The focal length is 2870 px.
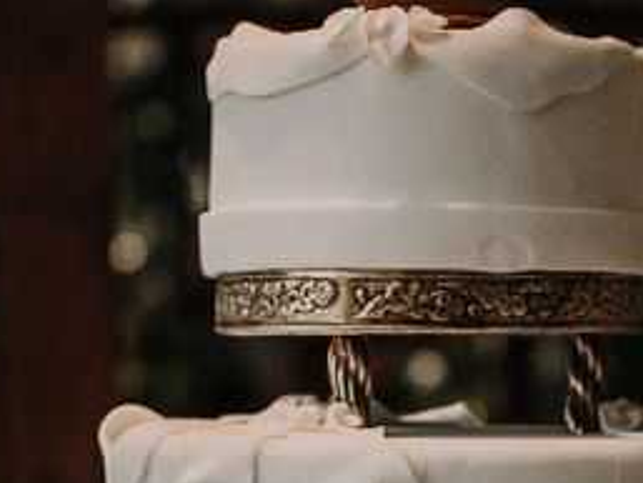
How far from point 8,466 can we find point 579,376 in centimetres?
96

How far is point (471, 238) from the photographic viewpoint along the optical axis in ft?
9.38

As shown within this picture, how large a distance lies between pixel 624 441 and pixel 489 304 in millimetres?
194

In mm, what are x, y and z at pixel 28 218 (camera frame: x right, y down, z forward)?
(-374, -29, 3685)

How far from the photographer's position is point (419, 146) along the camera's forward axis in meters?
2.87

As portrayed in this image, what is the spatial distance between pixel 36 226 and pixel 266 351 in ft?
21.6

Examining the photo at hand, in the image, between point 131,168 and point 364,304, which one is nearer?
point 364,304

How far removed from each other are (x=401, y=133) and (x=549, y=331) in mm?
267

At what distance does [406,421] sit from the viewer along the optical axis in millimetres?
3310

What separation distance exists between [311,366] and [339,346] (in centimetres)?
685

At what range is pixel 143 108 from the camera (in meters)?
10.3

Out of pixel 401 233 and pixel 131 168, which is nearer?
pixel 401 233

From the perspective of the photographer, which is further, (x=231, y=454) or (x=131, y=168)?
(x=131, y=168)

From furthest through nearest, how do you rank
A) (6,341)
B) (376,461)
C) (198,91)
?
1. (198,91)
2. (6,341)
3. (376,461)

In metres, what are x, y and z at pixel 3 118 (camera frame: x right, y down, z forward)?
(-0.40, -0.16, 3.68)

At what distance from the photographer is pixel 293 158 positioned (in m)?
2.93

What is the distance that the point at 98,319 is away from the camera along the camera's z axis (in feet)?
12.1

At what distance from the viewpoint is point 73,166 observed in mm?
3689

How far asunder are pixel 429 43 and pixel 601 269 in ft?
0.97

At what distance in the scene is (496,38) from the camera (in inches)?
113

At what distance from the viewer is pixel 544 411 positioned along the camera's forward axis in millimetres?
10482

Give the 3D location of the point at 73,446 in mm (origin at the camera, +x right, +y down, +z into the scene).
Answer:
(-317, 263, 3691)

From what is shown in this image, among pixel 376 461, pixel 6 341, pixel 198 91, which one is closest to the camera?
pixel 376 461
